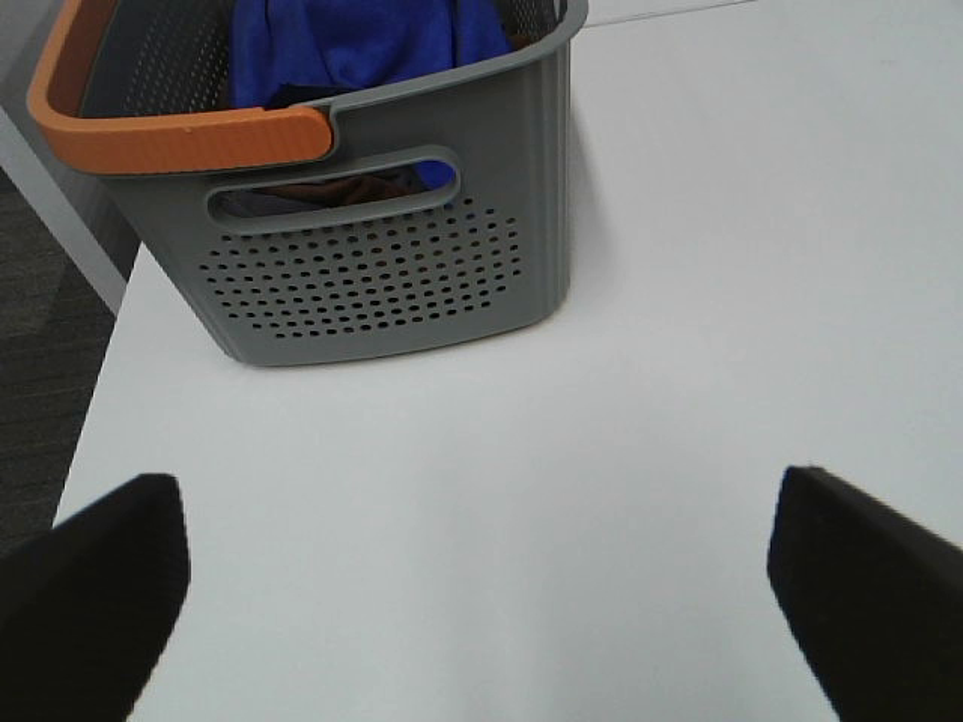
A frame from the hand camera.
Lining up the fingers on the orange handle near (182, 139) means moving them 12.1 centimeters left and 3.5 centimeters up.
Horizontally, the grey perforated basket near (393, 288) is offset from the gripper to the left.
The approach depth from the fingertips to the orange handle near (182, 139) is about 22.2 centimeters.
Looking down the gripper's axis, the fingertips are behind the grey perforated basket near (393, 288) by 28.8 centimeters.
